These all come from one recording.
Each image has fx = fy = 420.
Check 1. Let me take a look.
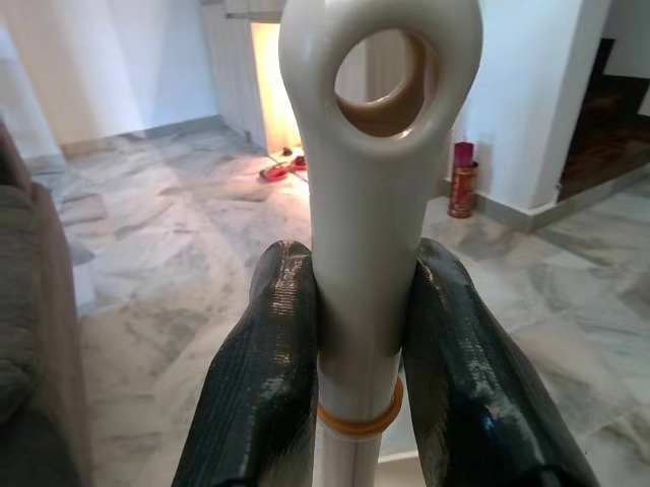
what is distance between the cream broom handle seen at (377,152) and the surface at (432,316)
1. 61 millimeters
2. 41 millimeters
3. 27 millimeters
3
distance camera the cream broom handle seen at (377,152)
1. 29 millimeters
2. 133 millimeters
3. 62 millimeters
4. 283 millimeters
3
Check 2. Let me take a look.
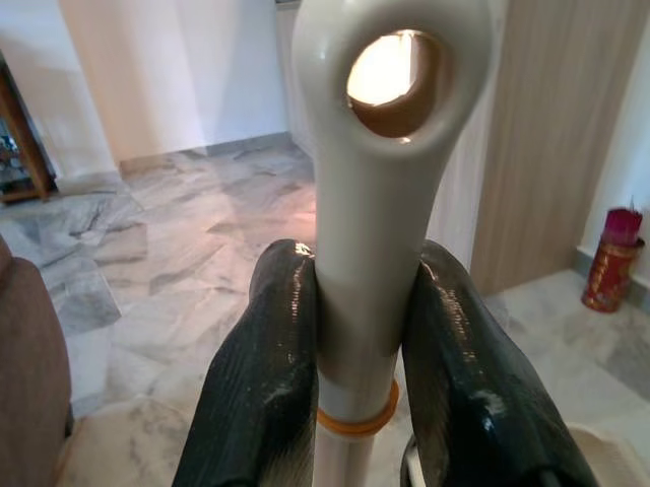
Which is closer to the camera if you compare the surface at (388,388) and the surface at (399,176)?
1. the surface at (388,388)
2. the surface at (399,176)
2
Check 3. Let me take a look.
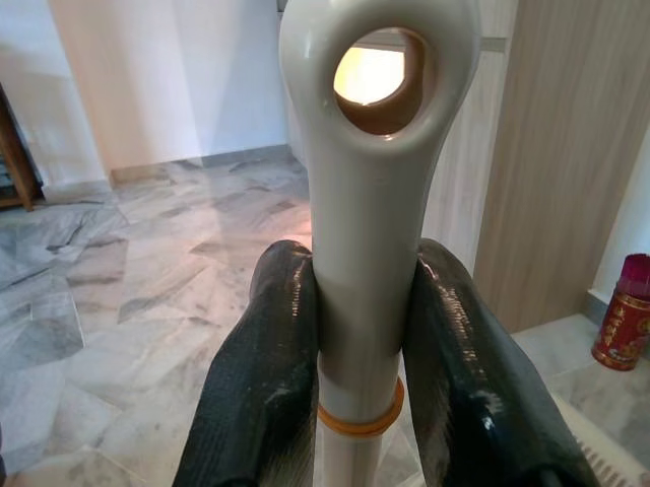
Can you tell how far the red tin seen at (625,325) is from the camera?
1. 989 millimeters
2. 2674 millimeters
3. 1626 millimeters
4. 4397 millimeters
1
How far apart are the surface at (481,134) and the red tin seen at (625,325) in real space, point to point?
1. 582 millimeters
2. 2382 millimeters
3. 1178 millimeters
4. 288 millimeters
1
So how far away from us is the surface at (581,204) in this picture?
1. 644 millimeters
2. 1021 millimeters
2
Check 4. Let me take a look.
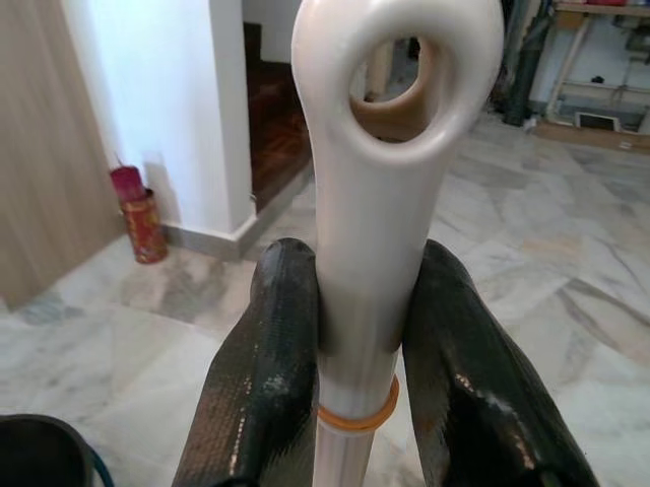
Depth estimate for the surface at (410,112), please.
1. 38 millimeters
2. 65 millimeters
2
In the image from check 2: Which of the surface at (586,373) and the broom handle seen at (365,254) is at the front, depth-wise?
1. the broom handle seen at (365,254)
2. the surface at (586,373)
1
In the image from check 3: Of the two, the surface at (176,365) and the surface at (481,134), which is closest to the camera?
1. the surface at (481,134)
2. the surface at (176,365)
1
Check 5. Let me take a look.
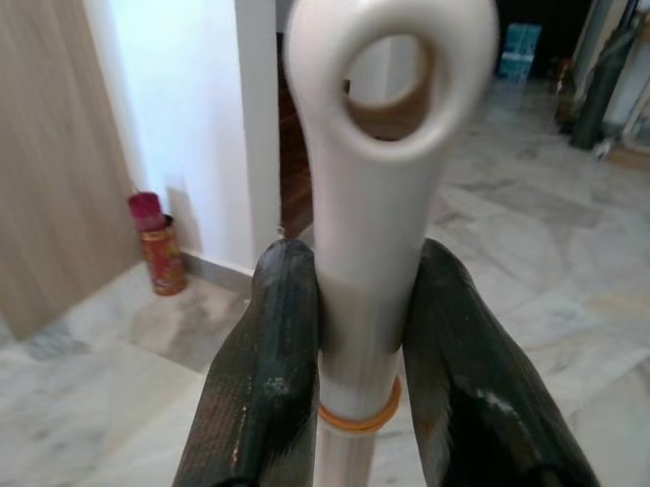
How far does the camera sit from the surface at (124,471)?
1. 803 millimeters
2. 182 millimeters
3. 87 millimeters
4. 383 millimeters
1
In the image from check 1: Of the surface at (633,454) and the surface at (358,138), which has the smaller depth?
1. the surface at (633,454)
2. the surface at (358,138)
2
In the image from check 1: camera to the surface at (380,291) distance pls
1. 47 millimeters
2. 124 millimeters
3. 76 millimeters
3
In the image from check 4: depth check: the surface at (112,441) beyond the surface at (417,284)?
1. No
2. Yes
2
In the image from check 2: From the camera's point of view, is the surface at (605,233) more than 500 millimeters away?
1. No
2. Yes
2
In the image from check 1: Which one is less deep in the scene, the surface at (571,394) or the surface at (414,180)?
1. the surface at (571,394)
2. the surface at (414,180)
2
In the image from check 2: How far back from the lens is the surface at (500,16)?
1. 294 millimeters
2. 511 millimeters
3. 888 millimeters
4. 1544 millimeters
3
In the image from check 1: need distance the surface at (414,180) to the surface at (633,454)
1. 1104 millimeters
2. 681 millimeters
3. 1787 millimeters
1
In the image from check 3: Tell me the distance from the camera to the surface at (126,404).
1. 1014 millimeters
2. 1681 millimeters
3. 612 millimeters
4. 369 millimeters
1
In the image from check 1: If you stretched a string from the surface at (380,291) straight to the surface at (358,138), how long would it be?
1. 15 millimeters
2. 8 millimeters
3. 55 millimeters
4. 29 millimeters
4
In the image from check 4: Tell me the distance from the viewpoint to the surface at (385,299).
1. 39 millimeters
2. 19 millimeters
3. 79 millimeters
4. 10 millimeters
3
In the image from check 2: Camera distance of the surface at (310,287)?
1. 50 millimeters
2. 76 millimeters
2
